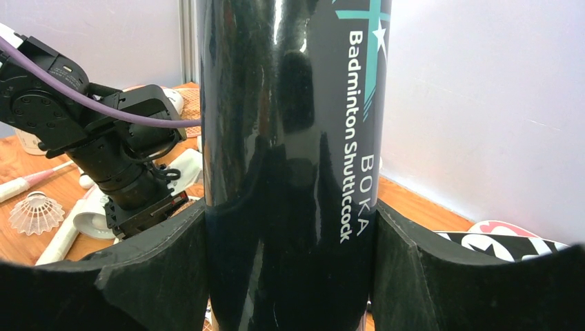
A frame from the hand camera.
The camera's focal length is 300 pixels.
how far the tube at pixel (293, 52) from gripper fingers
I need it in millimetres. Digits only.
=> 86
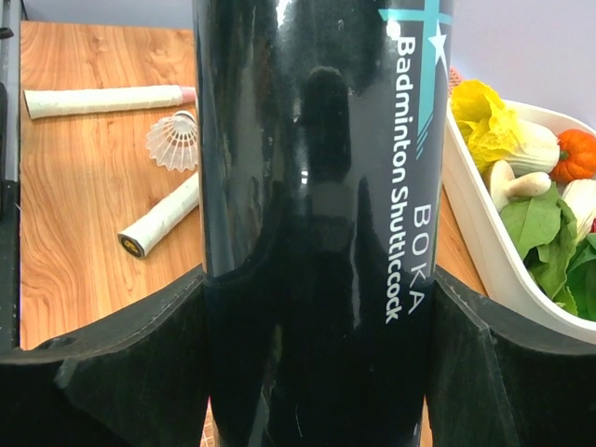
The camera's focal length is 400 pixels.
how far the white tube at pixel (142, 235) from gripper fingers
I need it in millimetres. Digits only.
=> 257
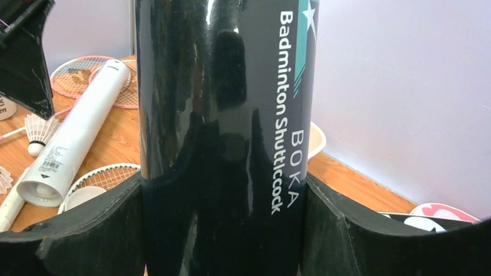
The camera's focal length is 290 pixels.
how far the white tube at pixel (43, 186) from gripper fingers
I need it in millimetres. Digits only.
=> 396
